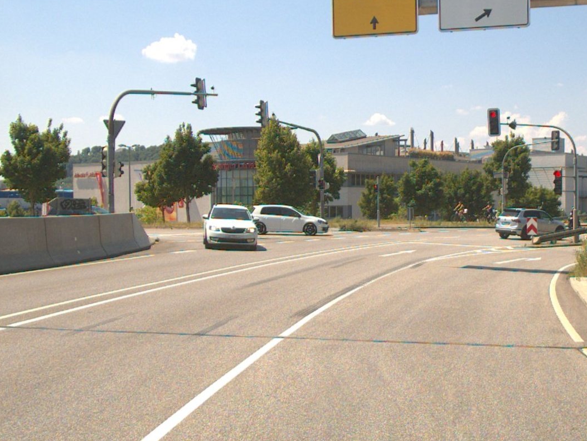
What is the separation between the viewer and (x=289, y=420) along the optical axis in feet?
22.5

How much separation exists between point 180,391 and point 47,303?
7646 millimetres

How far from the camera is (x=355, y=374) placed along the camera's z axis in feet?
28.9

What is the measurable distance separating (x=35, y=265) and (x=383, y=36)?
1196 cm

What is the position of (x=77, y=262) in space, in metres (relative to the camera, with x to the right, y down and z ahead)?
(-5.65, 1.03, 24.36)

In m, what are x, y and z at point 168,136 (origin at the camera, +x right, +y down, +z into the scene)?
(-10.41, -6.70, 76.98)

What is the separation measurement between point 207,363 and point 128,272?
12818 mm

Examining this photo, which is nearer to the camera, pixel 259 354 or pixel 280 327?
pixel 259 354

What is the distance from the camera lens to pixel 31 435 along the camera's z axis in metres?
6.38

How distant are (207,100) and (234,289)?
25915 mm

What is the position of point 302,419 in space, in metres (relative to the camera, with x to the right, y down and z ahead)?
(0.07, 1.47, 7.01)

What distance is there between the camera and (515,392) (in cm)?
793

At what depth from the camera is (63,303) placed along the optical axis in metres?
14.8

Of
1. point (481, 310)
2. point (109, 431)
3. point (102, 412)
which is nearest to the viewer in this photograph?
point (109, 431)

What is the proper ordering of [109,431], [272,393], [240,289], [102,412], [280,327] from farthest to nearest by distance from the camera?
[240,289] > [280,327] > [272,393] > [102,412] > [109,431]

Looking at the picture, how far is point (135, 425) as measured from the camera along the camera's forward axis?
21.7 ft

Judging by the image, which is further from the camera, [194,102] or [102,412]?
[194,102]

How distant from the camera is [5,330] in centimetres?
1168

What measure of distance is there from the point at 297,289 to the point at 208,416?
11.1 metres

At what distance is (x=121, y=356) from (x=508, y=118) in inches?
1532

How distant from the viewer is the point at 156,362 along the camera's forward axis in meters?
9.42

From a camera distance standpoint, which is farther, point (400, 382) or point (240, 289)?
point (240, 289)

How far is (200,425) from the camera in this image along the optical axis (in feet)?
21.7
